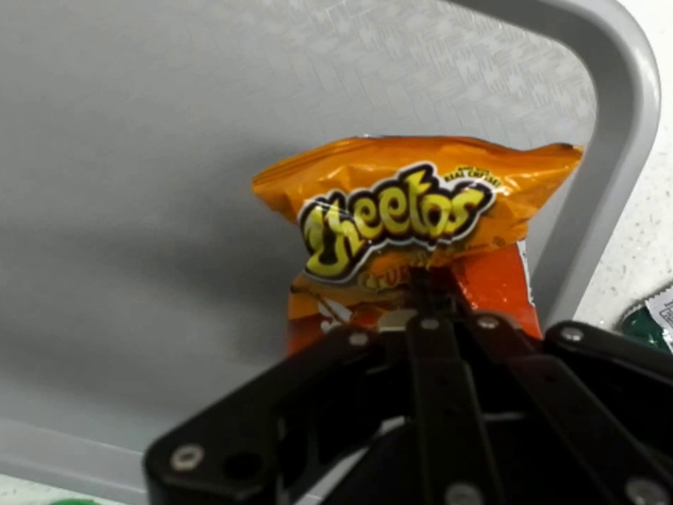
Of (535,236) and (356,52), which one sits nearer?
(356,52)

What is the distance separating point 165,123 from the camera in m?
0.234

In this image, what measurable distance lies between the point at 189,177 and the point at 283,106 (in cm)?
5.5

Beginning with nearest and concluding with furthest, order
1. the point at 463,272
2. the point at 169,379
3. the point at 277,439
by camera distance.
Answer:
the point at 277,439 → the point at 463,272 → the point at 169,379

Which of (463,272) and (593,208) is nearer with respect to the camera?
(463,272)

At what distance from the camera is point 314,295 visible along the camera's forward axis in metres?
0.169

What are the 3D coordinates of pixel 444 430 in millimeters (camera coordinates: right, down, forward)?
(17, 28, 82)

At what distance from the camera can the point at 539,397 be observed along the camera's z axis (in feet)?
0.299

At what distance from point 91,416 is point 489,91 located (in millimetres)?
261

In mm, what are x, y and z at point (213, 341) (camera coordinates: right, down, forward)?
(-63, 46, 264)

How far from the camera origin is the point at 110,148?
0.777 feet

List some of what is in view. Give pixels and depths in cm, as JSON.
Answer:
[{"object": "bag", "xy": [402, 204], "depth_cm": 15.0}]

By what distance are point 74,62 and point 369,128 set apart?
0.135m

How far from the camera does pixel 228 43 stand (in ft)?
0.741

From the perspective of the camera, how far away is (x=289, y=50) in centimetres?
22.7

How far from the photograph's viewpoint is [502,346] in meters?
0.116

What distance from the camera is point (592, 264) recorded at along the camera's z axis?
242 mm
